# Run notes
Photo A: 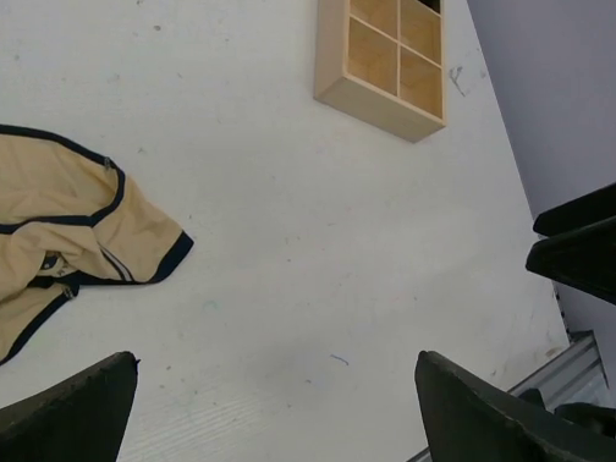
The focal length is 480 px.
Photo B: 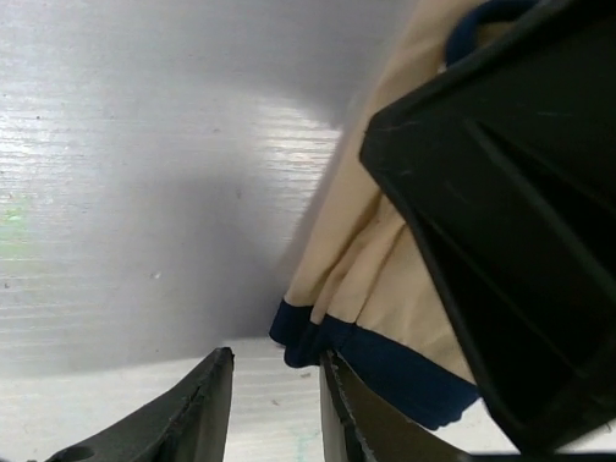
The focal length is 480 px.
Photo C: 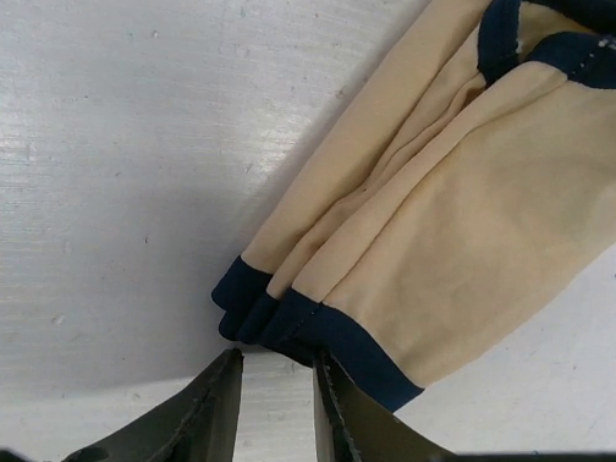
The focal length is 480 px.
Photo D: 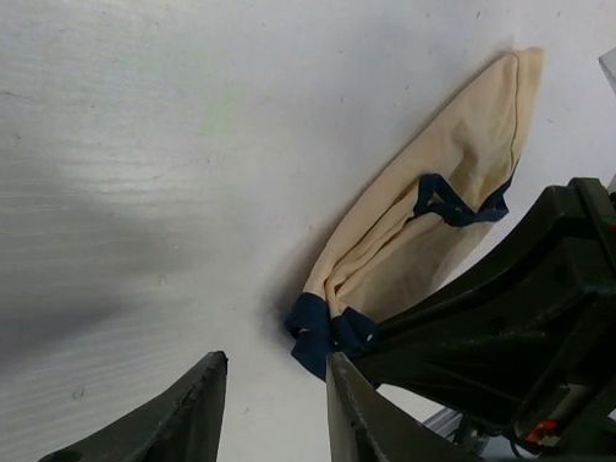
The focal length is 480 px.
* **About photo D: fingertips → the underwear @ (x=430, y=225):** 13 centimeters
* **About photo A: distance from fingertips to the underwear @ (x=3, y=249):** 26 centimeters
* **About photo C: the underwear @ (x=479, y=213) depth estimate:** 14 centimeters
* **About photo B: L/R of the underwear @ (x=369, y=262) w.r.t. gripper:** Right
